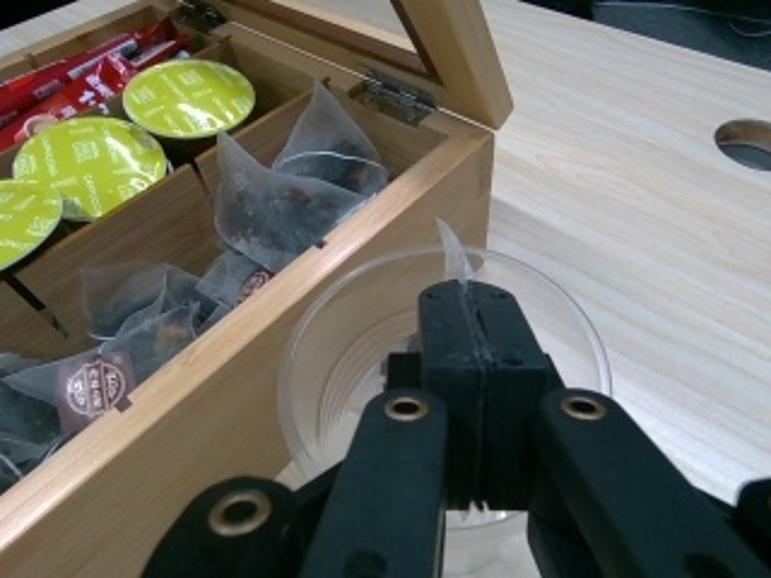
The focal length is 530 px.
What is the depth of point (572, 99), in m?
0.341
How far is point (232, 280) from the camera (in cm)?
19.1
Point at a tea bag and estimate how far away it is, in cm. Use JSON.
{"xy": [328, 152], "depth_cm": 19.7}
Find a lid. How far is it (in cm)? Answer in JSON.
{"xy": [415, 42], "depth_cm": 16.8}
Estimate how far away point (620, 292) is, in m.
0.241
